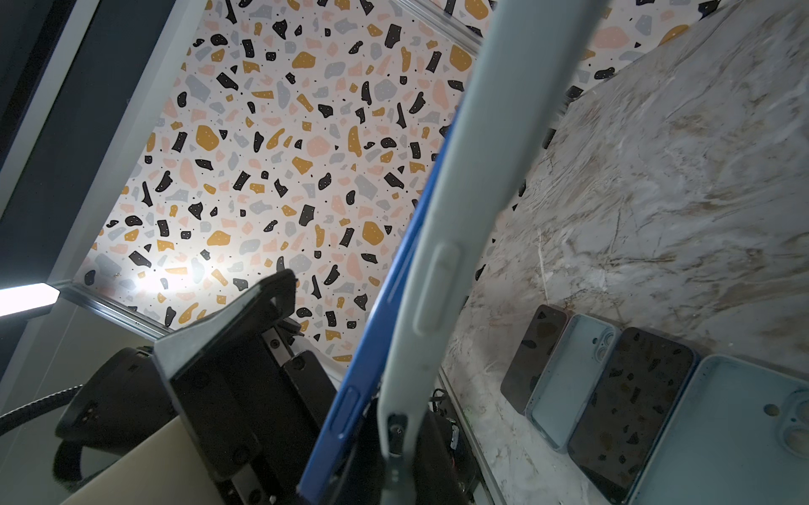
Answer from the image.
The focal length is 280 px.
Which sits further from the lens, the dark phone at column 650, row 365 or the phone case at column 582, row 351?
the phone case
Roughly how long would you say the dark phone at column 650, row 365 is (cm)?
approximately 14.5 cm
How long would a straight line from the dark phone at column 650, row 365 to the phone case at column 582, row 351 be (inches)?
approximately 3.3 in
